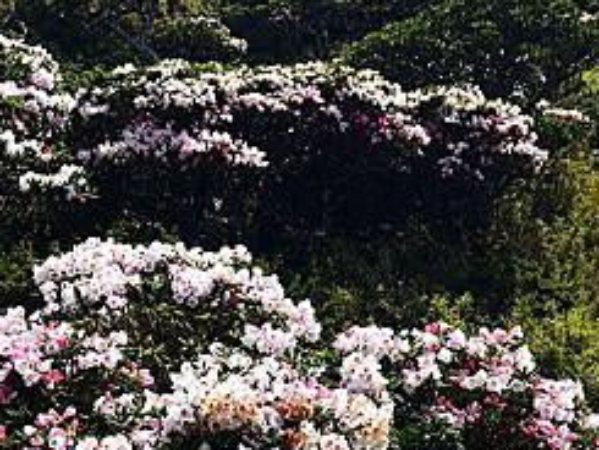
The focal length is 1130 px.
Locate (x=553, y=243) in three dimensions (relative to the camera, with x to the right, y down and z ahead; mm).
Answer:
(2256, 153, 10280)

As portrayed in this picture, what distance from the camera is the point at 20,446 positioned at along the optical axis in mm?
4356

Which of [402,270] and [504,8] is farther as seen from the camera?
[504,8]

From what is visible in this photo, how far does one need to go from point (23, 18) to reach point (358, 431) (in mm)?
12854

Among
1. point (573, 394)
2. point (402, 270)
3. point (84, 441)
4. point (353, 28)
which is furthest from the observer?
point (353, 28)

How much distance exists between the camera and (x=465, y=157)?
1043 cm

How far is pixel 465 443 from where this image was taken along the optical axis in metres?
4.91

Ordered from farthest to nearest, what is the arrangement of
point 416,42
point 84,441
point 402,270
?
point 416,42 > point 402,270 > point 84,441

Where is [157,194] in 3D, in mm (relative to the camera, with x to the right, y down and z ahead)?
(-1201, -258, 9501)

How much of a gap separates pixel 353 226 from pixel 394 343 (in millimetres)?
5069

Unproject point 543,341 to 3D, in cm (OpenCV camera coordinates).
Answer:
(177, 84, 845)

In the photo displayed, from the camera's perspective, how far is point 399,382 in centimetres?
507

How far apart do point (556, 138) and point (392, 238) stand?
252cm

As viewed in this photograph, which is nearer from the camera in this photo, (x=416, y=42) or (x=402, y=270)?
(x=402, y=270)

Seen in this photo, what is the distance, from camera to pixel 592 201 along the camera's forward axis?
1115 centimetres

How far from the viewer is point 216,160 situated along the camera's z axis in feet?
30.9

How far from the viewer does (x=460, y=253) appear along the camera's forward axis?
10.0 metres

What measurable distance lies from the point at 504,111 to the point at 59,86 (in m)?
4.27

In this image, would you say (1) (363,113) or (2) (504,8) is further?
(2) (504,8)

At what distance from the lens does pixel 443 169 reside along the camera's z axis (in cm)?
1027

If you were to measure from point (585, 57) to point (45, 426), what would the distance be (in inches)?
487

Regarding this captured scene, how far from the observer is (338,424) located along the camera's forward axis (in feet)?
14.2

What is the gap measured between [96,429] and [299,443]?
84 cm
